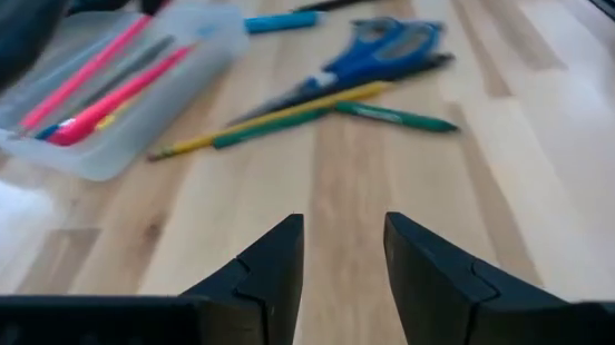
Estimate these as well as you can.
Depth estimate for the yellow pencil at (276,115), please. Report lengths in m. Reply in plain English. The yellow pencil at (276,115) is at a depth of 0.264 metres.
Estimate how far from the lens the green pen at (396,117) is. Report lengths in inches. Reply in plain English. From the lens, the green pen at (396,117) is about 9.5 inches away.
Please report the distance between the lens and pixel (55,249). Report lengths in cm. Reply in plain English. In this image, the depth of pixel (55,249) is roughly 22.3 centimetres.
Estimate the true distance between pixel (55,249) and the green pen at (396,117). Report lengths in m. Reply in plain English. The distance from pixel (55,249) to the green pen at (396,117) is 0.231 metres.
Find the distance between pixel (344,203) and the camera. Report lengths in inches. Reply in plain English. Pixel (344,203) has a depth from the camera of 8.1 inches.
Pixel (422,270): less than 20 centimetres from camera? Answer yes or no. Yes.
